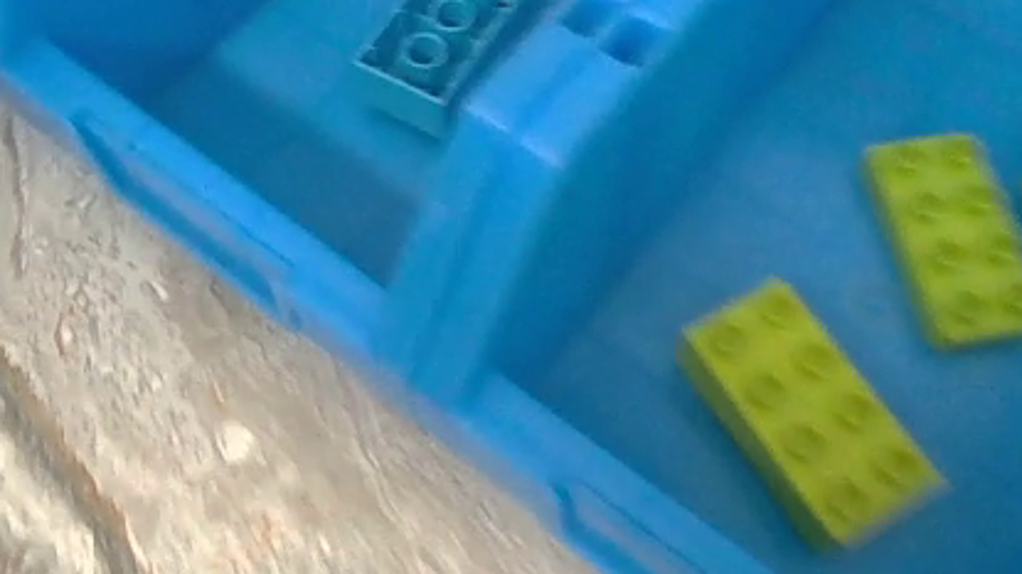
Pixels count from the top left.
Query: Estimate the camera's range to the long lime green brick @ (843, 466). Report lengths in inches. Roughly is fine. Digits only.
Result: 9
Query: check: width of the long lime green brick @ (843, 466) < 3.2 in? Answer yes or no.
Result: yes
